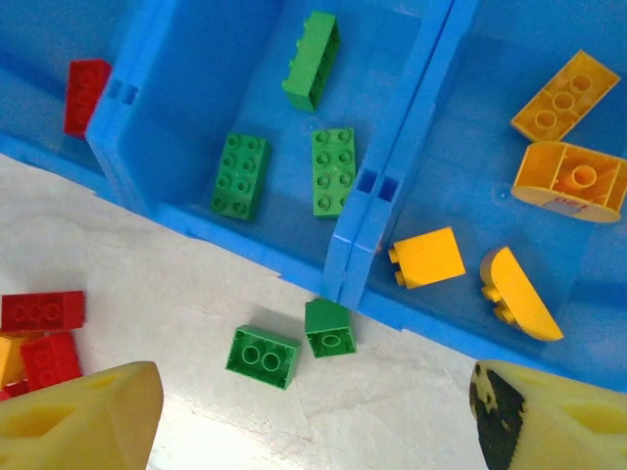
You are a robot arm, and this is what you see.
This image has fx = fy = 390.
<question>If this photo were turned upside down, which would then appear higher in it: the green brick at [242, 170] or the green lego at [316, 48]?
1: the green brick
2: the green lego</question>
<answer>1</answer>
<question>If pixels are streamed from the bottom row upward, does the green lego at [316, 48] arrive after the green brick at [242, 170]?
1: yes
2: no</question>
<answer>1</answer>
